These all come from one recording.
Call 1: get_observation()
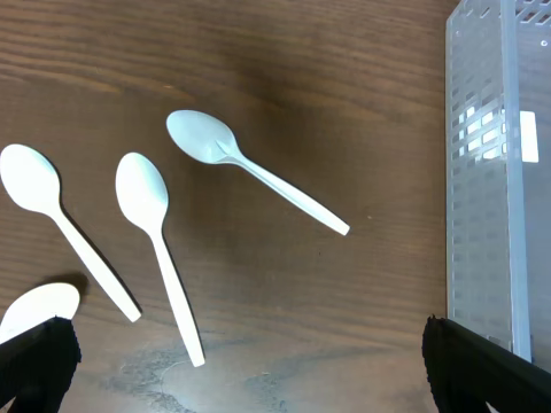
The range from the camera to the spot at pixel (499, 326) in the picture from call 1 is 233 mm.
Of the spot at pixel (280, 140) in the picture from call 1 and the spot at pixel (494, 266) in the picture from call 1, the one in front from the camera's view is the spot at pixel (494, 266) in the picture from call 1.
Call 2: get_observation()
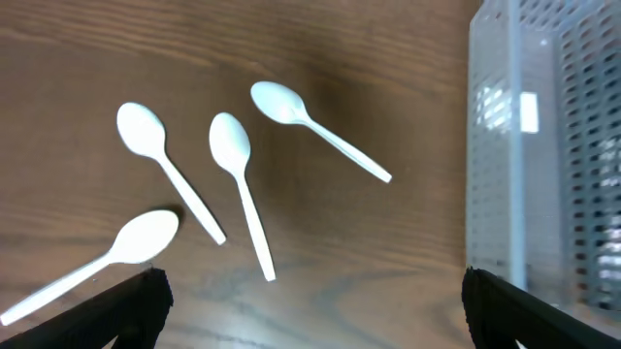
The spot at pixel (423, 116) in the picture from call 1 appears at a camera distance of 325 mm.
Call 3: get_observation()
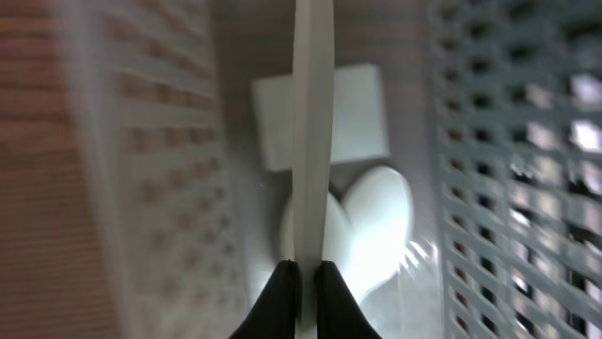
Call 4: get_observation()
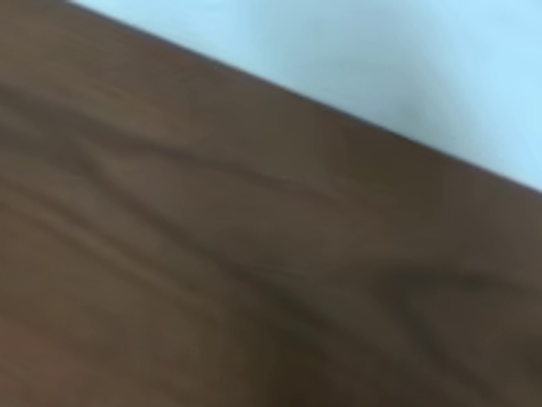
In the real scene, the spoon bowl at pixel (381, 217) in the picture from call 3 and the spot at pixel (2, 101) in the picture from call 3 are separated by 193 mm, point to point.
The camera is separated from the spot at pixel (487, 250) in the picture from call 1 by 256 mm.
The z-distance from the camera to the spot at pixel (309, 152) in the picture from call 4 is 524 mm.
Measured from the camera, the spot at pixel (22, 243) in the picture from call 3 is 154 mm away.
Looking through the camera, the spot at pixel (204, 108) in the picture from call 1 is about 300 mm away.
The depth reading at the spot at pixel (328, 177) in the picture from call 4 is 515 mm.
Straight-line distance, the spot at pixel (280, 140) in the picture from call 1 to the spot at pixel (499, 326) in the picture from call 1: 195 mm.
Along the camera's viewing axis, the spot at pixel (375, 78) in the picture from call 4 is 511 mm out.
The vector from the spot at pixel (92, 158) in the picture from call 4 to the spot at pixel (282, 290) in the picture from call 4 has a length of 132 mm.
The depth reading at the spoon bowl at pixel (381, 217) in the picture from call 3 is 156 mm.
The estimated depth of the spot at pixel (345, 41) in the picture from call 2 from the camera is 343 mm.
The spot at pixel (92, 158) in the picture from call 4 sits 502 mm from the camera.
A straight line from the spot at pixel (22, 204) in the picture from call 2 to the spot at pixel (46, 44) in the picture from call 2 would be 161 mm long.
